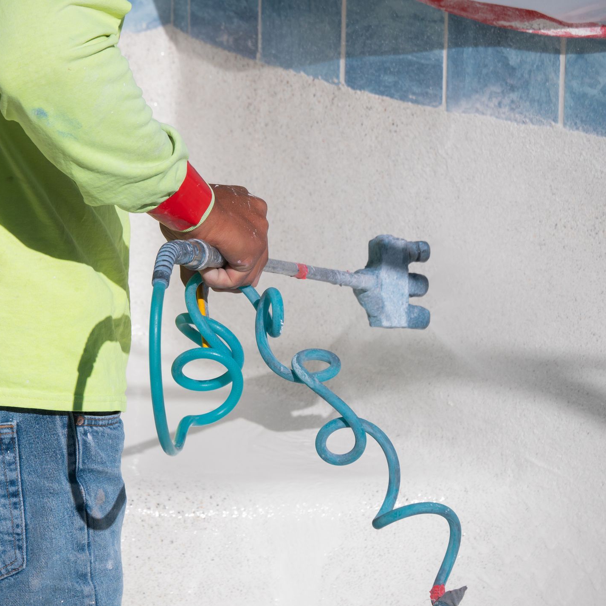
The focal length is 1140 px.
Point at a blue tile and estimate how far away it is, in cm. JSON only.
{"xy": [503, 72], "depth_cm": 154.1}
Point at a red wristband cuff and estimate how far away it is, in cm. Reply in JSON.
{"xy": [185, 203], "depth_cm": 93.1}
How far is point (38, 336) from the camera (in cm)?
95.4
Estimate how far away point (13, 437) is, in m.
0.960
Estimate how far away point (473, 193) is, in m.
1.591
